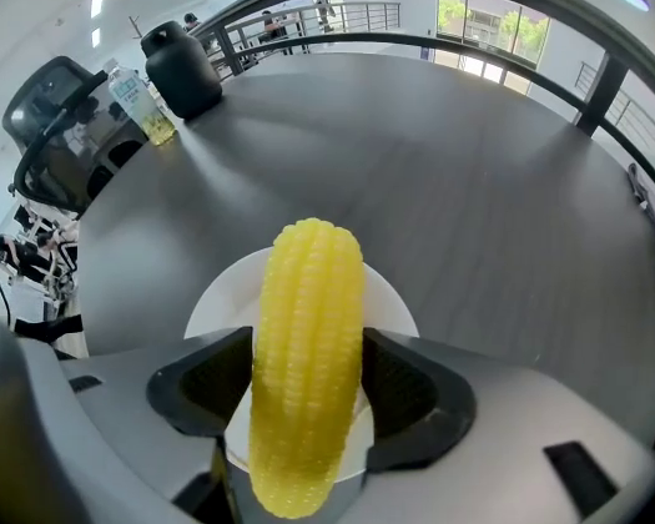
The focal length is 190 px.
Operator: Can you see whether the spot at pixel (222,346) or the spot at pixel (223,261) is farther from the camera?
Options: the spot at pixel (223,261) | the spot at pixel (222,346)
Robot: the spot at pixel (223,261)
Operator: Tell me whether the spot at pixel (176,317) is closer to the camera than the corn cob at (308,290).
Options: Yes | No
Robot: No
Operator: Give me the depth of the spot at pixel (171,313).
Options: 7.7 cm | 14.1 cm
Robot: 14.1 cm
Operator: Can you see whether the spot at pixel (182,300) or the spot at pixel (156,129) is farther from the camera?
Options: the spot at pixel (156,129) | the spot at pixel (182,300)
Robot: the spot at pixel (156,129)
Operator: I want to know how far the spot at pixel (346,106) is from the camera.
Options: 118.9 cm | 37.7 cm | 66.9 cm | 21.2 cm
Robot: 21.2 cm
